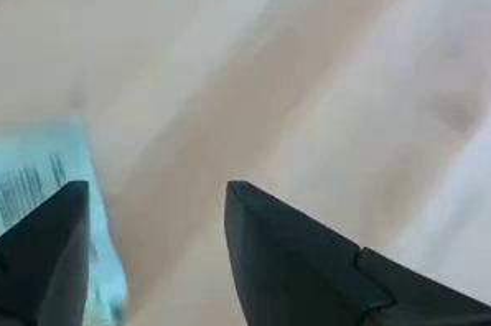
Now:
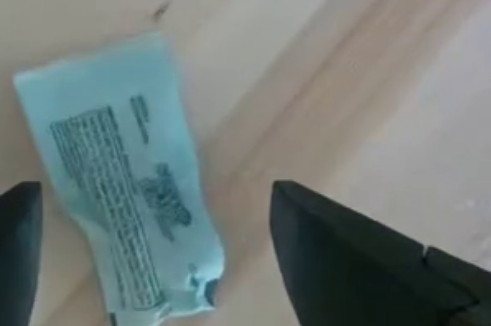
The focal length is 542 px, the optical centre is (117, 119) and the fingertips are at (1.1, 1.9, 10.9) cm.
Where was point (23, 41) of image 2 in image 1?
out of view
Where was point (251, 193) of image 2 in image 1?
[149, 236]
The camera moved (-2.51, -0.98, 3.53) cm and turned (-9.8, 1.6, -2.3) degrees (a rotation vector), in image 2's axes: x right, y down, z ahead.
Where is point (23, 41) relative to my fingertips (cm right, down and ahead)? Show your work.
Same point in image 1: out of view, so can't triangulate
Depth ≈ 11.3 cm
Right of the camera = (x − centre x) × depth ÷ focal length = (23 − 117) × 11.3 ÷ 542 = -2.0 cm
Down from the camera = (y − centre y) × depth ÷ focal length = (41 − 119) × 11.3 ÷ 542 = -1.6 cm
From the fingertips = (right, down, depth) − fingertips = (-2.0, -1.6, 11.3) − (1.1, 1.9, 10.9) = (-3.1, -3.5, 0.4) cm
Between the fingers? no
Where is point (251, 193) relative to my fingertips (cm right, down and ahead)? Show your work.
Same point in image 1: (149, 236)
Lens distortion: small
With the camera's turn undone = (149, 236) rotated by (9.8, -1.6, 2.3) degrees = (130, 142)
Disparity in x = 130 − 251 = -121 px
Pixels from centre = 130 − 117 = 13 px
Depth = (focal length × move right − pixels from centre × move ahead) ÷ disparity = (542 × (-2.51) − 13 × 3.53) ÷ (-121) = (-1360.42 − 45.89) ÷ (-121) = -1406.31 ÷ (-121) = 11.6 cm
Right of the camera = (x − centre x) × depth ÷ focal length = (251 − 117) × 11.6 ÷ 542 = 2.9 cm
Down from the camera = (y − centre y) × depth ÷ focal length = (193 − 119) × 11.6 ÷ 542 = 1.6 cm
From the fingertips = (right, down, depth) − fingertips = (2.9, 1.6, 11.6) − (1.1, 1.9, 10.9) = (1.8, -0.3, 0.7) cm
Between the fingers? maybe
